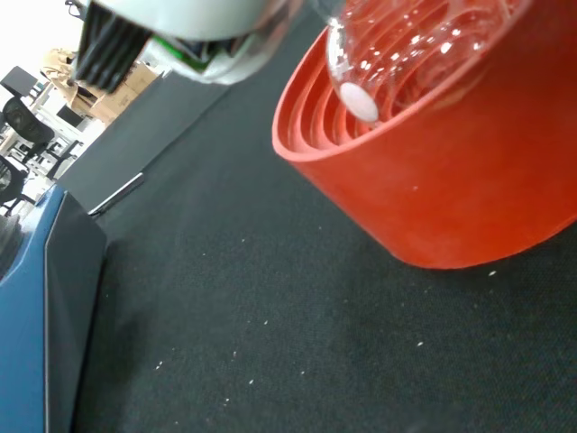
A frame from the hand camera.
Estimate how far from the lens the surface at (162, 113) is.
587mm

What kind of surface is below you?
A dark, cloth-like surface with pale specks

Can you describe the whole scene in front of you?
A red-orange, ridged container sits on a dark surface scattered with small pale specks, with a clear, shiny object at its opening. A blue and dark object stands at the left edge, and part of a white device with black ridged parts shows at the top. A bright room with office chairs is visible in the background.

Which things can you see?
Red-orange ridged container, clear shiny object, blue and dark object, white device part, office chairs, pale specks

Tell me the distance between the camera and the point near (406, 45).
144mm

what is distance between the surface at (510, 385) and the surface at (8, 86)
5263mm

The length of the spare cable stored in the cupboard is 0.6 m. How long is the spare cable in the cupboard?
The spare cable is 0.6 m long.

